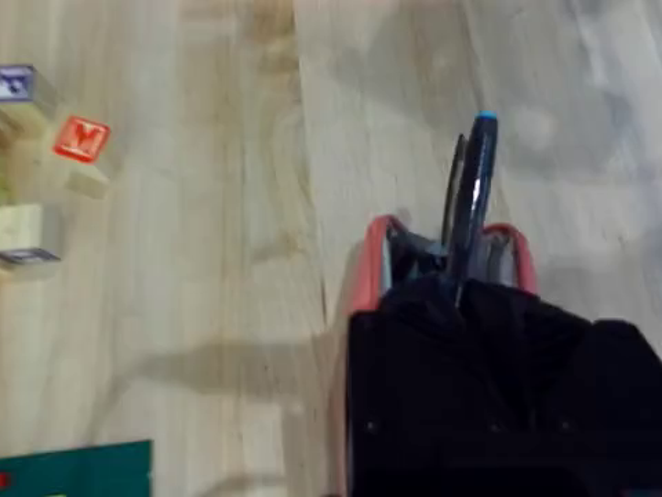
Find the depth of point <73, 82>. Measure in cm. About 38.3 centimetres.
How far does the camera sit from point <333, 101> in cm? About 37.8 centimetres.
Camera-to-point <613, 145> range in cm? About 36.9 centimetres.
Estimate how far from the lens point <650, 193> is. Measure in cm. About 35.8 centimetres.
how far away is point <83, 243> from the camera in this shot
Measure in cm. About 34.4 centimetres.
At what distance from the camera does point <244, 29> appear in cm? About 39.7 centimetres.
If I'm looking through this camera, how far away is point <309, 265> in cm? About 34.0 centimetres.
